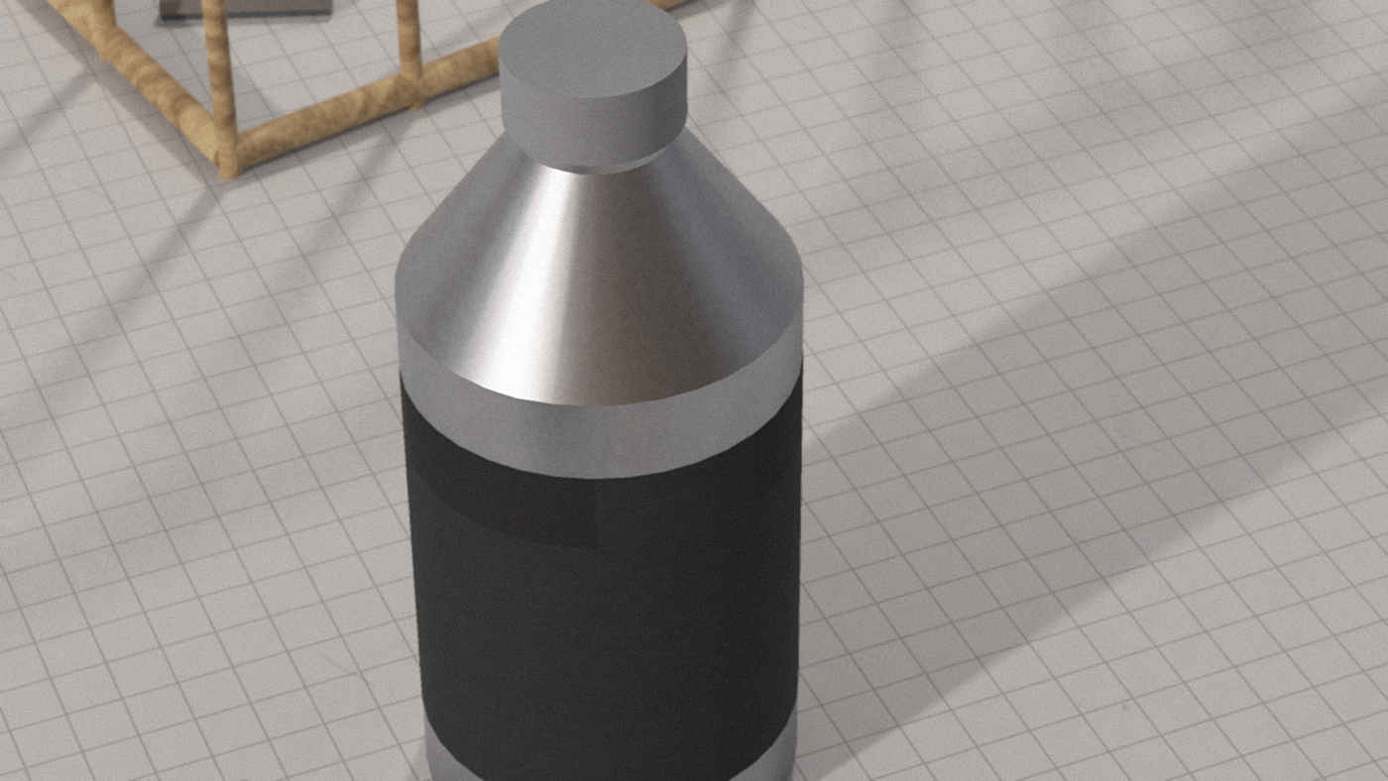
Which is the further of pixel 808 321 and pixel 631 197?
pixel 808 321

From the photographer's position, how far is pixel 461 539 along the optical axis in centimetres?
62.9

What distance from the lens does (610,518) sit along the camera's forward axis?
2.015 feet

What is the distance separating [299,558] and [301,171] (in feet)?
0.428

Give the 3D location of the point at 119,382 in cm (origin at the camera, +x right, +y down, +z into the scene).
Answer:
(-11.8, -0.2, 77.5)

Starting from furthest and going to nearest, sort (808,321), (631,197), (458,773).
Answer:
(808,321), (458,773), (631,197)

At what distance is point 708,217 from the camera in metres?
0.606

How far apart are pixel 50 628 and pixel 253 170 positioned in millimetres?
153

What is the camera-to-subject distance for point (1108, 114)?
0.849 m

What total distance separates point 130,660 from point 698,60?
229mm

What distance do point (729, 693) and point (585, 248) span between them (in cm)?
9.3

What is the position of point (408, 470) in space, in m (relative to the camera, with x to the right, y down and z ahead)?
(-0.048, 0.014, 0.640)

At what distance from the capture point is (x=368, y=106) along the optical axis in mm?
841

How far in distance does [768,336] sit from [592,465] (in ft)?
0.117

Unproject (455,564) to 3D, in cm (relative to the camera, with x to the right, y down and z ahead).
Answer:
(-4.0, 2.9, 63.4)

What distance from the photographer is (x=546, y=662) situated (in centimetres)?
63.6

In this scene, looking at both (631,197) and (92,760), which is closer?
(631,197)

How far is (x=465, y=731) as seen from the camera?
0.658 metres

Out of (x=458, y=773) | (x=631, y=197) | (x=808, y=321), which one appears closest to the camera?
(x=631, y=197)

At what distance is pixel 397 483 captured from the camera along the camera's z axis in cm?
74.9

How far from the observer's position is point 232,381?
77.5cm

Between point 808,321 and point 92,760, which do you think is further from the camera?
point 808,321

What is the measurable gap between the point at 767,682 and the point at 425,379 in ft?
0.289
